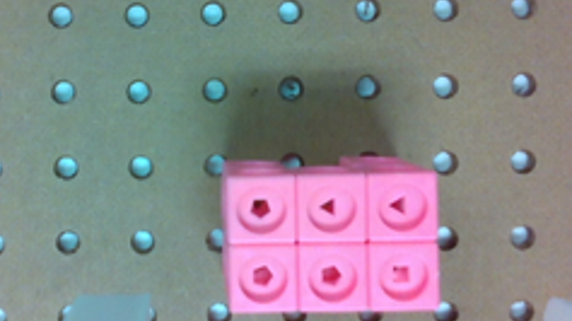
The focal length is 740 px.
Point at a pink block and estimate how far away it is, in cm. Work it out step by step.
Position in the image: (401, 266)
Endpoints: (370, 276), (438, 276)
Span in the image = 438 - 370 = 68 px
True span: about 1.9 cm
Distance from the camera = focal length * true span / span in the image = 740 * 1.9 / 68 = 20.7 cm
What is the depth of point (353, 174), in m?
0.206
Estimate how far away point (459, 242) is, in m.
0.247
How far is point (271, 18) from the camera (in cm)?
24.3
